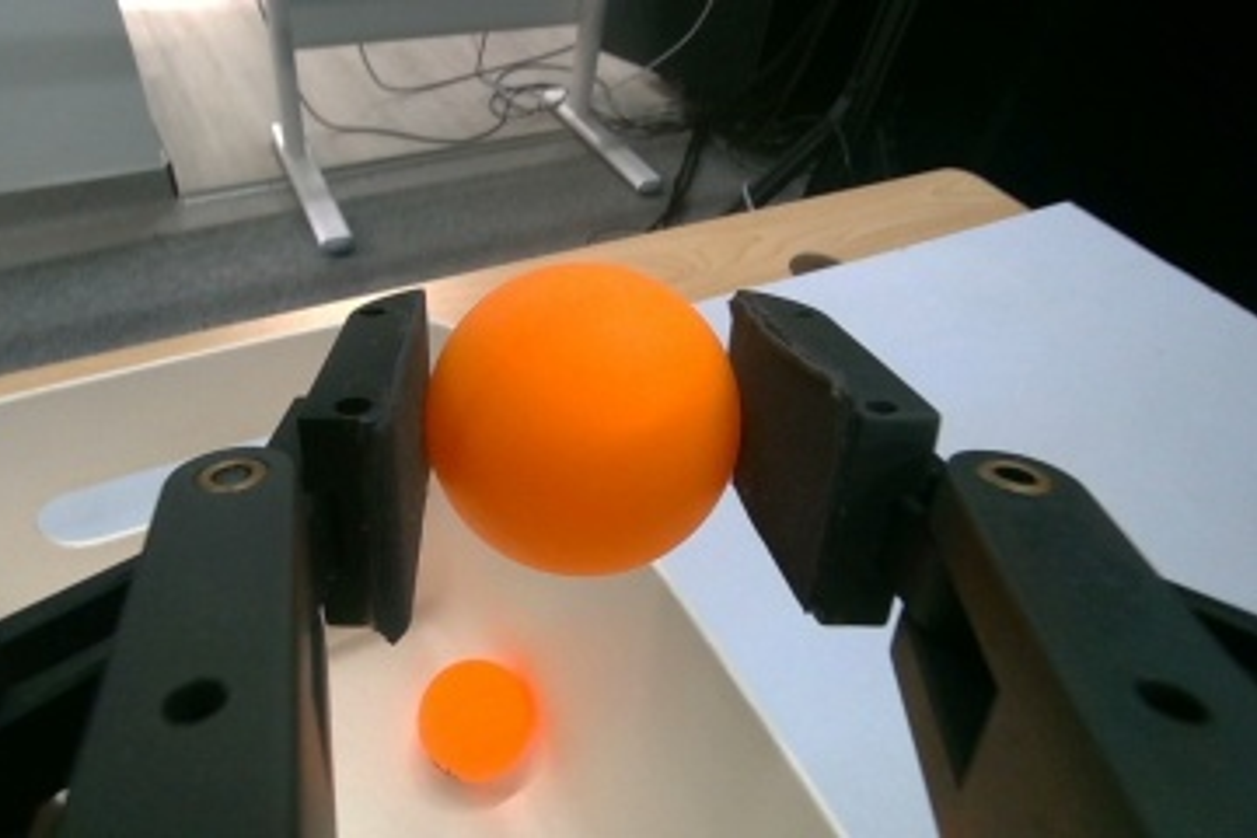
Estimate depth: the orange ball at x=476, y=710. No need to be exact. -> From the viewpoint of this photo, the orange ball at x=476, y=710 is 11 inches away.
